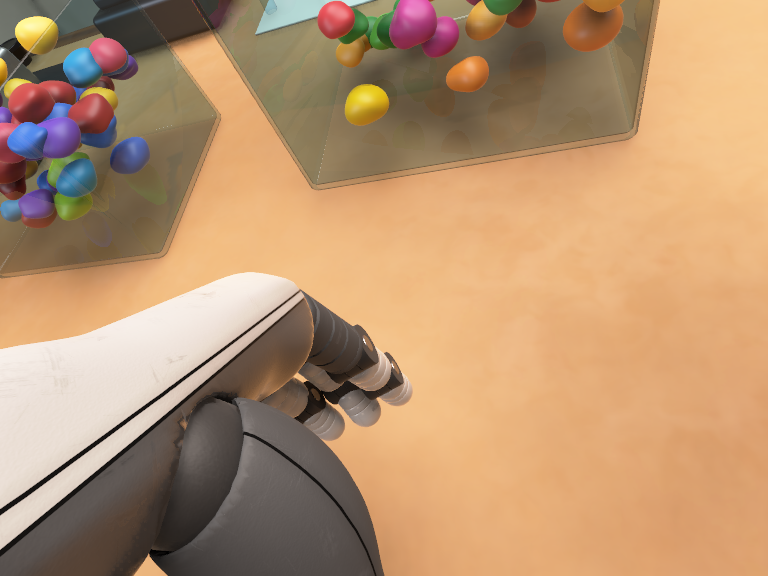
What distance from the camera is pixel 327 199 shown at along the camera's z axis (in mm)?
520

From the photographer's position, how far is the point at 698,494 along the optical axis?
0.281 m

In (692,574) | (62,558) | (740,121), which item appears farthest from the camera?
(740,121)

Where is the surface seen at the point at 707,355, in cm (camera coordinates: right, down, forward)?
(22.4, 4.7, 31.8)

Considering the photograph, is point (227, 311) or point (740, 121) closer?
point (227, 311)

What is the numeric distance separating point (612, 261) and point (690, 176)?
10.6 centimetres

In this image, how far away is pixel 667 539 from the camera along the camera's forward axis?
0.900 feet

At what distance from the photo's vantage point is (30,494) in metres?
0.066

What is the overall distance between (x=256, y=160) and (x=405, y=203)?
0.238m

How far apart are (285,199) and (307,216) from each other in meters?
0.047

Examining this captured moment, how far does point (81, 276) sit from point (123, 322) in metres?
0.588

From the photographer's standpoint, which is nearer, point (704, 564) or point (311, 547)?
point (311, 547)

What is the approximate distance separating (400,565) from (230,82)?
711 mm

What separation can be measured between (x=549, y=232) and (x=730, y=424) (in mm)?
193

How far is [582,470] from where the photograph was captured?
306 mm

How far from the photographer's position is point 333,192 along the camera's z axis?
0.523 m

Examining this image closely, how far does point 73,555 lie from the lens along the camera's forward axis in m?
0.067

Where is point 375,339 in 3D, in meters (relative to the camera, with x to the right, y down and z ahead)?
(-0.008, 0.046, 0.407)

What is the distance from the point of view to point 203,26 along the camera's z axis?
0.843 meters

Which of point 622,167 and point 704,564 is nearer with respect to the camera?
point 704,564

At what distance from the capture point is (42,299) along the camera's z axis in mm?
592

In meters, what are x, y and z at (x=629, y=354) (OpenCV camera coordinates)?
(0.178, 0.048, 0.334)

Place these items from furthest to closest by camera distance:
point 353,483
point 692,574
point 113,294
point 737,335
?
1. point 113,294
2. point 737,335
3. point 692,574
4. point 353,483
